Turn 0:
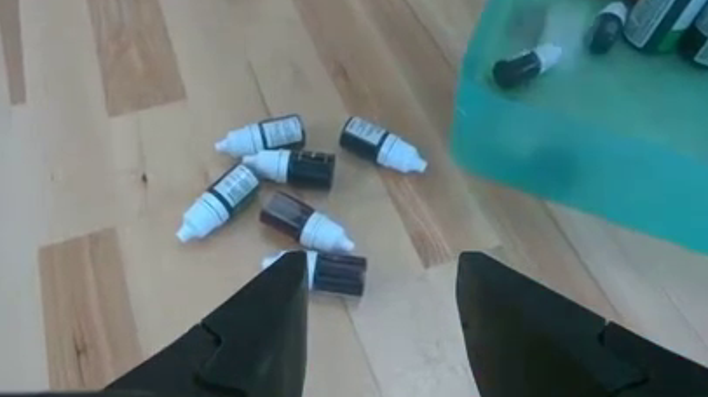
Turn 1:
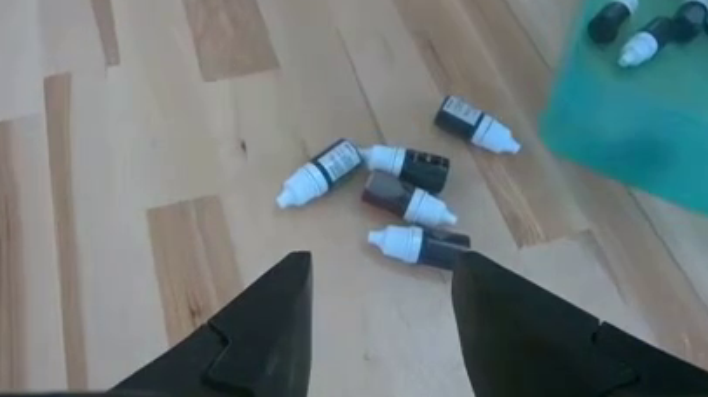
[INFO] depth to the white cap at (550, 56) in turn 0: 0.361 m
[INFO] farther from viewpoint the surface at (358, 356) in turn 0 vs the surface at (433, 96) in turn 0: The surface at (433, 96) in turn 0
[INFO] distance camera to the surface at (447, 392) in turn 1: 0.259 m
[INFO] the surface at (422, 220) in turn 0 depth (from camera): 0.299 m
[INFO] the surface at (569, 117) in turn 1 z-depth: 0.299 m
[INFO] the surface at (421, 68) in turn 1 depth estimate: 0.350 m
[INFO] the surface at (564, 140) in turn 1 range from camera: 0.317 m
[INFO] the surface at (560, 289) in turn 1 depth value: 0.289 m
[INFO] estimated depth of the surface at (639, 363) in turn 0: 0.065 m
